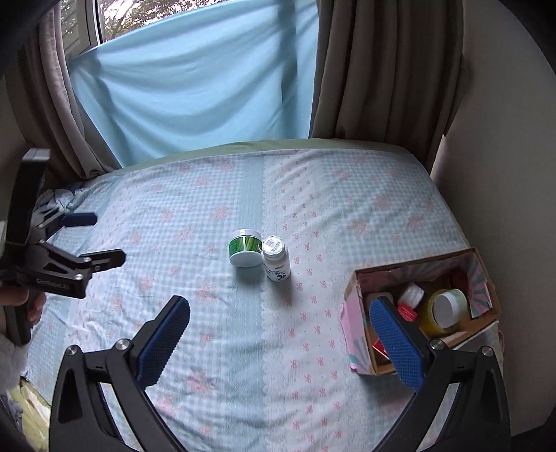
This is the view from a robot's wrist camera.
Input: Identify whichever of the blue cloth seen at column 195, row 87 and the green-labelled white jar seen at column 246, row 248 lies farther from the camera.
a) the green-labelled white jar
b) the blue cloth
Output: b
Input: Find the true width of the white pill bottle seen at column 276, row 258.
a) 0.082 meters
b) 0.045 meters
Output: b
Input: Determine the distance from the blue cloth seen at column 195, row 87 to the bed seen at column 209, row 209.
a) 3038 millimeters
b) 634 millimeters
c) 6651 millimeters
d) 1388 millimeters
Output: b
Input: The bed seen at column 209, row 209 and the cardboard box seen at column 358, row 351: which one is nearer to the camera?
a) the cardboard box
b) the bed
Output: a
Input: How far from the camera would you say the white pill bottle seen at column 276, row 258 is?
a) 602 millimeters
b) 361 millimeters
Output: b
